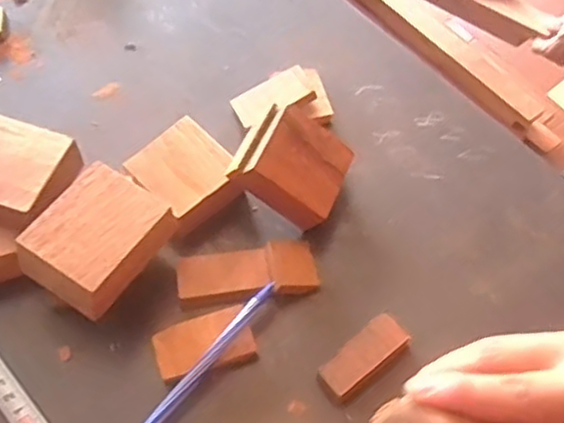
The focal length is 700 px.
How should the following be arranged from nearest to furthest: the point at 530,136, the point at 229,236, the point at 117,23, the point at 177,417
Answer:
the point at 177,417 → the point at 229,236 → the point at 117,23 → the point at 530,136

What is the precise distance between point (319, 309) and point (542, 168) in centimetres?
18.7

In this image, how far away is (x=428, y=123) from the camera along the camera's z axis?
1.626ft

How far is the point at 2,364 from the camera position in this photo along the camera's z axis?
40.3 cm

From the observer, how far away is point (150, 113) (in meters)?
0.497

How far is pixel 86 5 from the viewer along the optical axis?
55.0cm

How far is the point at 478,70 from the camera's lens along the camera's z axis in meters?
1.515

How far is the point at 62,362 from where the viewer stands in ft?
1.330

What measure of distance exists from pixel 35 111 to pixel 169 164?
0.400 ft

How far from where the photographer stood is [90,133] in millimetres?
486

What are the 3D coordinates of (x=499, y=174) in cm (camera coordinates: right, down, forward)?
(14.9, -2.5, 47.6)

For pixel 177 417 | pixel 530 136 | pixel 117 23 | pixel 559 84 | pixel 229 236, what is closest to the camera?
pixel 177 417

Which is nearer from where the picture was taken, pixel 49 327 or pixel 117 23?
pixel 49 327

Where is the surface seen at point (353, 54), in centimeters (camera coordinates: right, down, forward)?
(5.4, -11.8, 52.8)

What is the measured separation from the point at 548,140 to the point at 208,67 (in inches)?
46.14

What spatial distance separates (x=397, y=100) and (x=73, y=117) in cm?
22.8

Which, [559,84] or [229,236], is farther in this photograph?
[559,84]

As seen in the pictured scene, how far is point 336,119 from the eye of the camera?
49.5 centimetres

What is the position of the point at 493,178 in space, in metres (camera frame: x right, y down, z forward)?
(0.144, -0.022, 0.475)

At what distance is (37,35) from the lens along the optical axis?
0.532m

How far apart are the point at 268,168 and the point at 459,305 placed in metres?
0.142

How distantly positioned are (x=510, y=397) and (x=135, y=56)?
366mm

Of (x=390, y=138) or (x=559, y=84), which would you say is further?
(x=559, y=84)
